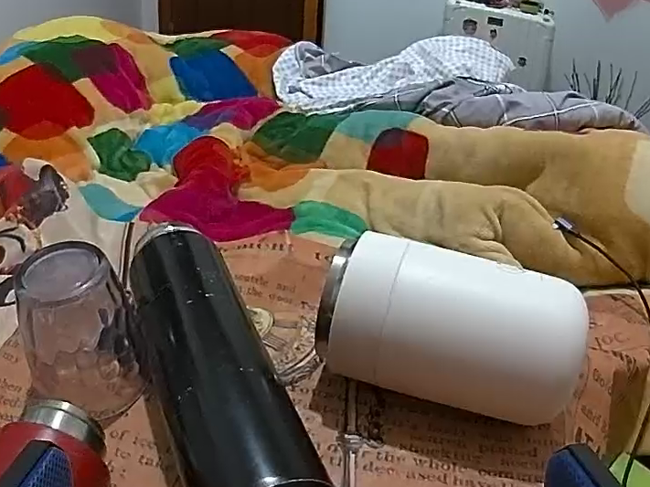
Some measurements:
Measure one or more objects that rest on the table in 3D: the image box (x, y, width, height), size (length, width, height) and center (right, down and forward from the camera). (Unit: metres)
- white cylindrical container: [316, 231, 273, 194], [0.137, 0.051, 0.085], [0.066, 0.058, 0.298] m

